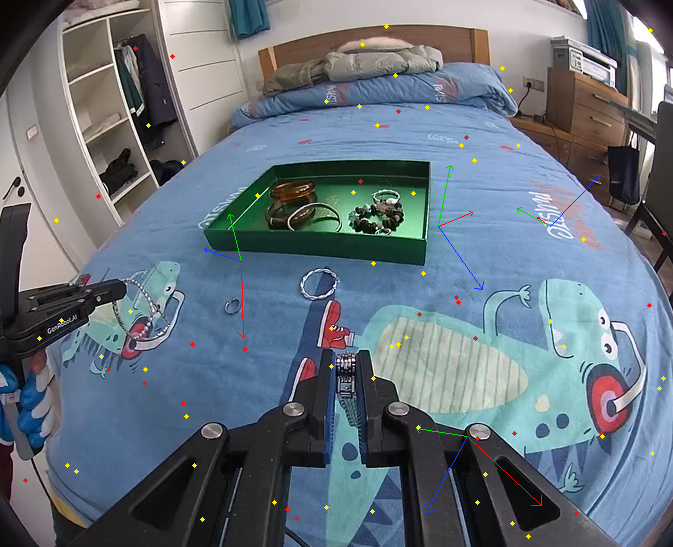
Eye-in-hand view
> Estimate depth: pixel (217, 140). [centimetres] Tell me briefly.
The depth at pixel (217, 140) is 153.6 cm.
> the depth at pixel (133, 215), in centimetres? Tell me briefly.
Pixel (133, 215) has a depth from the camera of 66.9 cm.
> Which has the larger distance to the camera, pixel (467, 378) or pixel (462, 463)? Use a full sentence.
Between pixel (467, 378) and pixel (462, 463), the more distant from the lens is pixel (467, 378).
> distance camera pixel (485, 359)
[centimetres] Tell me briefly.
Measured from the camera, pixel (485, 359) is 18.7 cm away.
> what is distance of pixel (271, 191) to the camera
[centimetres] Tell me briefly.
In camera coordinates, pixel (271, 191) has a depth of 40.5 cm.
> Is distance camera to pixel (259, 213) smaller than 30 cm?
No.
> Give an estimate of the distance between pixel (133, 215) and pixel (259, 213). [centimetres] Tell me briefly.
Pixel (133, 215) and pixel (259, 213) are 60.6 cm apart.
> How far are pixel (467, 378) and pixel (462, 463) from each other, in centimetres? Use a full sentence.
Pixel (462, 463) lies at a distance from pixel (467, 378) of about 15.0 cm.
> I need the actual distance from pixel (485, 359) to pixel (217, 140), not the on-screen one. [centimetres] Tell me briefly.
The distance of pixel (485, 359) from pixel (217, 140) is about 192.8 cm.
